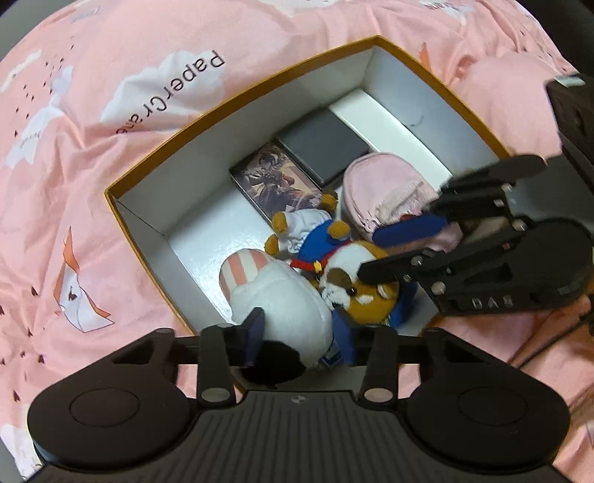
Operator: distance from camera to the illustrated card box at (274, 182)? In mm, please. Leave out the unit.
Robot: 261
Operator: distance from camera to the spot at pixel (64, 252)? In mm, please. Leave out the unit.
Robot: 238
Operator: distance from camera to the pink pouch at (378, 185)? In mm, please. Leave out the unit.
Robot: 236
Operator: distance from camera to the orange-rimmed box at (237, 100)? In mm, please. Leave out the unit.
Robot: 188
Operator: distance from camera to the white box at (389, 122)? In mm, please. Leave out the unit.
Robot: 284
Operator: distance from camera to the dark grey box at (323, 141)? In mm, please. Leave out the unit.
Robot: 267
